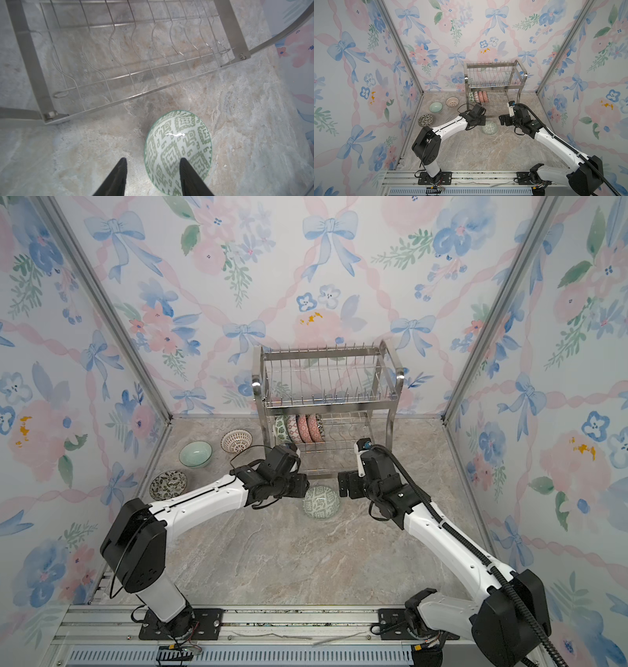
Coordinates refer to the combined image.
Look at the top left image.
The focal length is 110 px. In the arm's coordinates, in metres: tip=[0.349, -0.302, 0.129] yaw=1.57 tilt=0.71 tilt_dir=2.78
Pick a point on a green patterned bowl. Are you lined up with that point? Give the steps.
Green patterned bowl: at (178, 144)
Where the gripper would land if it went straight down: (134, 142)
Gap right in the image ≈ 0.086 m
Gap up in the image ≈ -0.008 m
Image right, in the arm's axes = (cos(yaw), sin(yaw)) = (cos(1.57), sin(1.57)) = (0.001, 1.000)
Image up, in the arm's axes = (-sin(yaw), cos(yaw)) = (-1.000, 0.001)
Move = gap right × image right + gap up × image up = 0.086 × (0.001, 1.000) + (-0.008) × (-1.000, 0.001) = (0.008, 0.086) m
New position = tip + move = (0.349, -0.302) + (0.008, 0.086) = (0.357, -0.216) m
Distance to move = √(0.008² + 0.086²) = 0.086 m
Lined up (within 0.02 m)? 0.086 ≥ 0.02, so no
